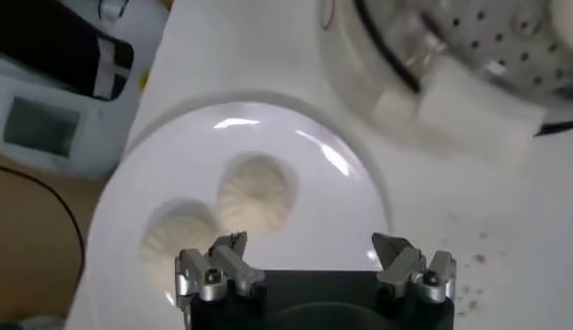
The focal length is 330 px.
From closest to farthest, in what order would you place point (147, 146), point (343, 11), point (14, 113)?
point (343, 11)
point (147, 146)
point (14, 113)

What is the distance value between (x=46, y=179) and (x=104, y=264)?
90.8 centimetres

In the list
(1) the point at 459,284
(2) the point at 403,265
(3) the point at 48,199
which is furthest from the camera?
(3) the point at 48,199

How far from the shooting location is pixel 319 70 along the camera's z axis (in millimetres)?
409

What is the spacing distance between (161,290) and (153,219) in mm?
76

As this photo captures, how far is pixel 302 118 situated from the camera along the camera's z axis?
14.58 inches

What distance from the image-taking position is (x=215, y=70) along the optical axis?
0.397 meters

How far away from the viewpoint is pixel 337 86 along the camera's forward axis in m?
0.407

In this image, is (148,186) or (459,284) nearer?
(148,186)

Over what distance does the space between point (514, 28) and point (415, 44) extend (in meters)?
0.129

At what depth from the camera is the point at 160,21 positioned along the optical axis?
36.72 inches

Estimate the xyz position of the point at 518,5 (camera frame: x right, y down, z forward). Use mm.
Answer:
(206, -141, 283)

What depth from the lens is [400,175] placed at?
40.3cm

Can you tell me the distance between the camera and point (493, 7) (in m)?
0.280

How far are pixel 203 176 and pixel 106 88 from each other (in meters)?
0.663

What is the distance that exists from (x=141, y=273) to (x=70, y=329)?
0.289ft

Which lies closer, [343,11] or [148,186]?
[343,11]

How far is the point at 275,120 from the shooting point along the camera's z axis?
0.371 m

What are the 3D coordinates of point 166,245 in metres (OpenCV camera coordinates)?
(-0.115, 0.077, 0.318)

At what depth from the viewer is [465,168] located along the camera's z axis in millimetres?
412

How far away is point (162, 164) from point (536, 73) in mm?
370

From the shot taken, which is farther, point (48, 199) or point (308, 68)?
point (48, 199)

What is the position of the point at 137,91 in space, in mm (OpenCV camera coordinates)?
(-400, -198, 887)
